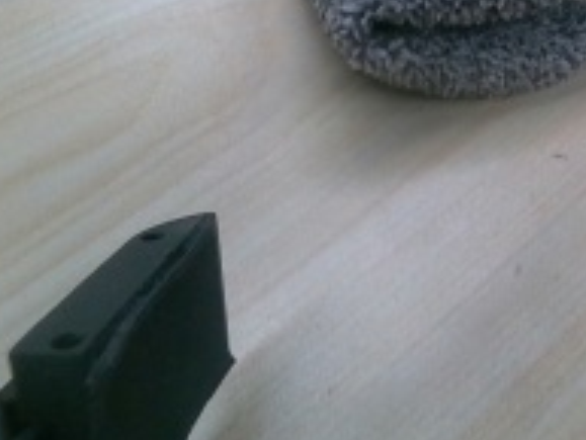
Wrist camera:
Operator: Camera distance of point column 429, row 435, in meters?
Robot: ~0.119 meters
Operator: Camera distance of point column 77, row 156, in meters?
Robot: ~0.152 meters
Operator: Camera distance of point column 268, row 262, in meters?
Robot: ~0.137 meters
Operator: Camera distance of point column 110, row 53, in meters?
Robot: ~0.166 meters
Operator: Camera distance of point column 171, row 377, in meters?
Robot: ~0.084 meters
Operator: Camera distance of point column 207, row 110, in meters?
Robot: ~0.157 meters
